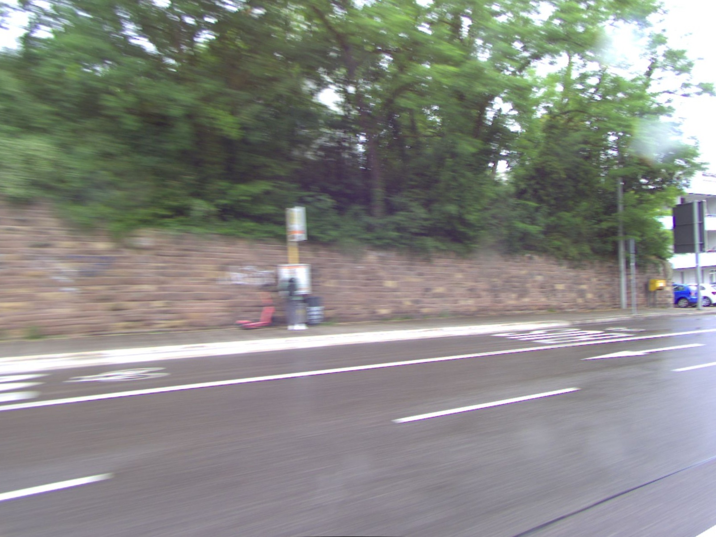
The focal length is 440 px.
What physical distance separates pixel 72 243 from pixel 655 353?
13416 mm

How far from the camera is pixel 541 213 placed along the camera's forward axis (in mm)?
22016

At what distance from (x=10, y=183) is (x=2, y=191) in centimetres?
26

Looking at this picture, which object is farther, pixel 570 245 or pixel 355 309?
pixel 570 245

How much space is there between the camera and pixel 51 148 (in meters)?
10.6

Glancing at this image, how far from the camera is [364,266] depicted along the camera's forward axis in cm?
1498

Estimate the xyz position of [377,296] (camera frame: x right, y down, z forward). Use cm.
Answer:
(67, 91, 1517)

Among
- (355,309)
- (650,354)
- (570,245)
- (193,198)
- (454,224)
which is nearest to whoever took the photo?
(650,354)

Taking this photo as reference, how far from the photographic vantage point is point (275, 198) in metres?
13.5

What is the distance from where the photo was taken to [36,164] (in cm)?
1003

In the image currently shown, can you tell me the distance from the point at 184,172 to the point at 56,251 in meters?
3.63

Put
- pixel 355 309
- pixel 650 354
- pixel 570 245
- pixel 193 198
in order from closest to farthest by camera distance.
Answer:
pixel 650 354
pixel 193 198
pixel 355 309
pixel 570 245

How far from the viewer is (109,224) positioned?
11.1 metres

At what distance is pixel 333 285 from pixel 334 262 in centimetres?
72

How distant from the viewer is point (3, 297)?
994 cm

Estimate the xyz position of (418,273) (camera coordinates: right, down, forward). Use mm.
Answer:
(2221, 172, 16148)

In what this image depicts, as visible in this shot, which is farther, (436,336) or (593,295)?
(593,295)

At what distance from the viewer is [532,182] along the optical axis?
60.8ft

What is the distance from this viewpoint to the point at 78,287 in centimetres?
1071

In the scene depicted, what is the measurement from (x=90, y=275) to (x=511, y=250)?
15.3 m

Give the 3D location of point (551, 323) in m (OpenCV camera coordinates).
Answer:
(6.90, 1.87, 15.79)

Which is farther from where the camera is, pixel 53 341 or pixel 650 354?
pixel 53 341

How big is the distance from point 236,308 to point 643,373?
982cm
